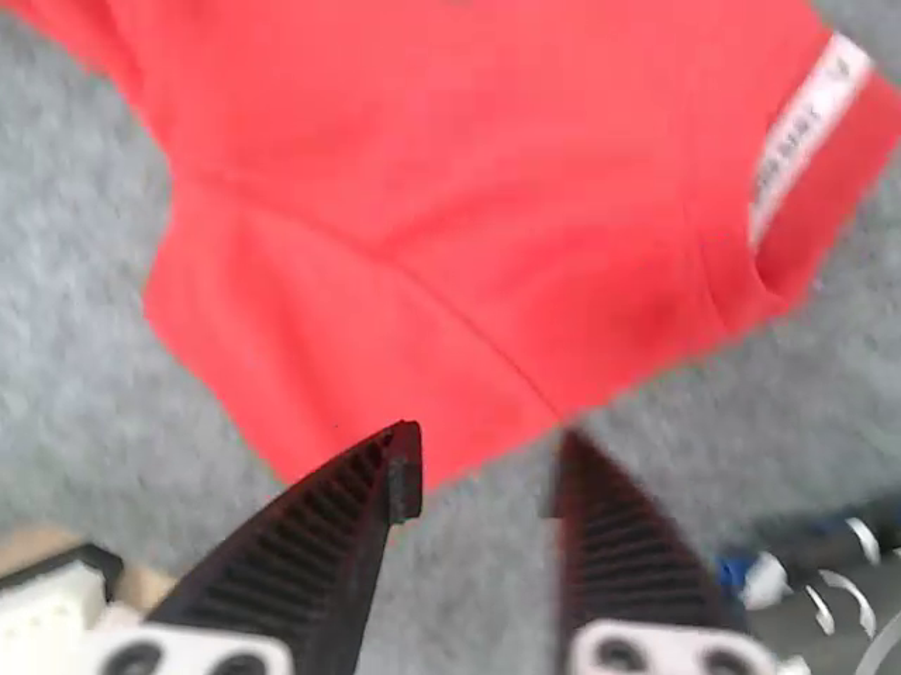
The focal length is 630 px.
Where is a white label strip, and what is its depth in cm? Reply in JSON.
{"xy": [796, 134], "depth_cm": 17.9}
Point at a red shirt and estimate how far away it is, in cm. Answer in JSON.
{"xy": [466, 211], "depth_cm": 19.4}
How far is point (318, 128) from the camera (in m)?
0.183
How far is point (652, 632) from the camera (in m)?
0.077
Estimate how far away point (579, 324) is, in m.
0.205
